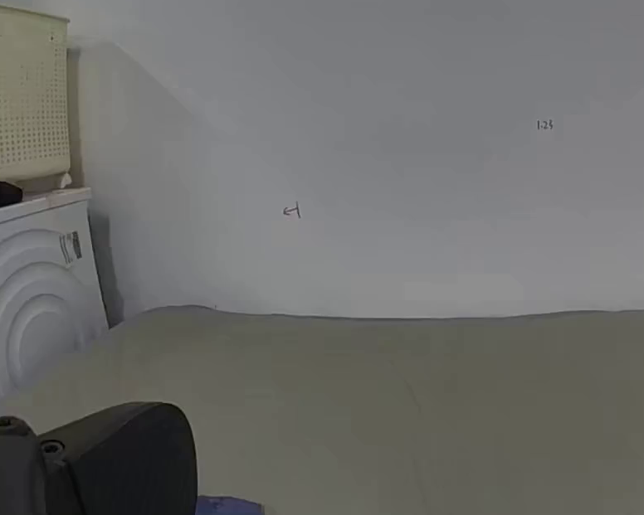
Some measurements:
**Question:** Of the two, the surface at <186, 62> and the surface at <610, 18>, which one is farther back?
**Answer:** surface at <186, 62>

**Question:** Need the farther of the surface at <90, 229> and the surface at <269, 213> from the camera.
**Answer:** surface at <90, 229>

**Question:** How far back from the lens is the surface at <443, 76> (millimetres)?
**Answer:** 1043

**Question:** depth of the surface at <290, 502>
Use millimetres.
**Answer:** 573

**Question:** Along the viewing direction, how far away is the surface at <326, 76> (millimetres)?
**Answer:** 1123

